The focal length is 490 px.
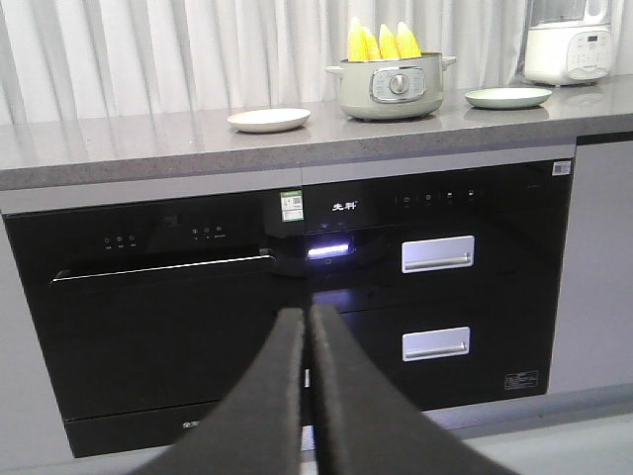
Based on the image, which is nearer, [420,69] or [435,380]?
[420,69]

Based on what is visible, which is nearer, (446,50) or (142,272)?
(142,272)

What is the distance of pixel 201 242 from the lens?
3.383ft

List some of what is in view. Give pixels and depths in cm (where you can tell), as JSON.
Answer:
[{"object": "grey counter", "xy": [138, 148]}, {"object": "pale green plate", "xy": [507, 97], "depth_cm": 112.6}, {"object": "sage-green pot", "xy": [391, 89], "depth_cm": 106.0}, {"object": "cream plate", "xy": [268, 120]}]

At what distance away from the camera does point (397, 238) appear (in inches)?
42.50

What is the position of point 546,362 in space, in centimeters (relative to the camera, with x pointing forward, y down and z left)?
(124.7, 36.0, -60.1)

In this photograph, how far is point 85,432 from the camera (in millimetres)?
1197

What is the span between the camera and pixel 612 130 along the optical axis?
1.025 metres

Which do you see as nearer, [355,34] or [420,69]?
[420,69]

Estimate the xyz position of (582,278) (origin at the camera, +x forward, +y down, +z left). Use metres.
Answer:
(1.162, 0.140, -0.644)

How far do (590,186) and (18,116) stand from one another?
156.4 centimetres

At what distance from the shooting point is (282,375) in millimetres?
86

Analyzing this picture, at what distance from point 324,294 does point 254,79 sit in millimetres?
765

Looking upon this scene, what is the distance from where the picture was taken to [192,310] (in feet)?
3.533

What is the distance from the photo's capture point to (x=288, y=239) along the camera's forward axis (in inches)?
41.37

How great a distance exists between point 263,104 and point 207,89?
0.586 ft

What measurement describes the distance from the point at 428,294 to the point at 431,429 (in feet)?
3.641

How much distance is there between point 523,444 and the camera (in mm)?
1274
